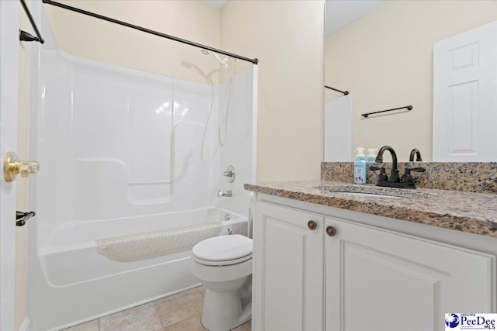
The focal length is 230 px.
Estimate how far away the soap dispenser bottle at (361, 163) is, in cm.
122.0
